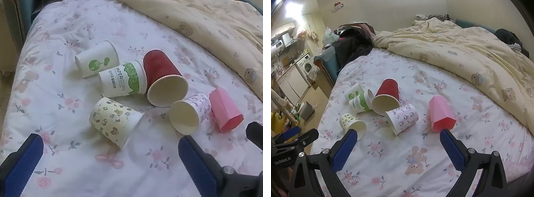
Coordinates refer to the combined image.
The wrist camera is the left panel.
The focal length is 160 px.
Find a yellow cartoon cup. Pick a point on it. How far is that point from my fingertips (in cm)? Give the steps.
Where the fingertips would meet: at (110, 132), depth ≈ 13.1 cm
Yellow cartoon cup: at (116, 122), depth ≈ 22.9 cm
Forward = object depth - fingertip depth = 22.9 - 13.1 = 9.8 cm
Right of the fingertips ≈ 0.9 cm
Down from the fingertips ≈ 1.1 cm
Distance = √(forward² + right² + down²) = √(9.8² + 0.9² + 1.1²) = 9.9 cm
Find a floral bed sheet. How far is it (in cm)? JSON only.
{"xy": [83, 183], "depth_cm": 20.8}
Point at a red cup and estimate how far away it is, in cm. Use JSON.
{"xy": [163, 76], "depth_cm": 28.6}
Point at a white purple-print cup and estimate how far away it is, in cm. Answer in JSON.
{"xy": [192, 112], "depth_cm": 25.4}
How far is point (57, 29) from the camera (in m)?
0.450
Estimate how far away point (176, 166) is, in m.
0.244
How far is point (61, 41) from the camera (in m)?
0.431
